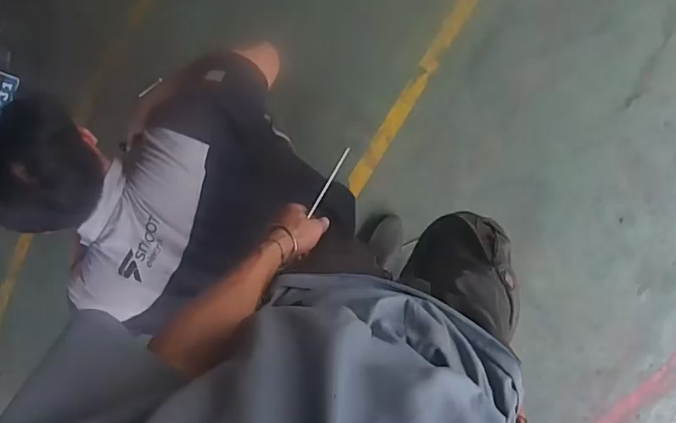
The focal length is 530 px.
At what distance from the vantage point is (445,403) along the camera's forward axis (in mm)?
384

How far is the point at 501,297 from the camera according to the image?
2.329ft

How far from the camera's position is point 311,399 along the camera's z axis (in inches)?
10.84

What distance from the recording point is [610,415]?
5.060ft

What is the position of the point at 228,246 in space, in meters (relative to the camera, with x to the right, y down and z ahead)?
(-0.178, 0.058, 0.838)

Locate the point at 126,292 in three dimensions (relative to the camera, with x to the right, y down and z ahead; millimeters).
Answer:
(-354, 138, 827)

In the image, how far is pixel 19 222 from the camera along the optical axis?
2.219 ft

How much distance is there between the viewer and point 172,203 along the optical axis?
31.96 inches

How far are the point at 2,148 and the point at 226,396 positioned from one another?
604mm

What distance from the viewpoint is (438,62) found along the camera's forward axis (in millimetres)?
1394

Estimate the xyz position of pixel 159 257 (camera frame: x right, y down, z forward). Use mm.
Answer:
(-292, 77, 823)

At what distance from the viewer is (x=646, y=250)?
4.828 ft

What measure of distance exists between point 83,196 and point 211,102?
0.263 m

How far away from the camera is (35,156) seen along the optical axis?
2.193ft
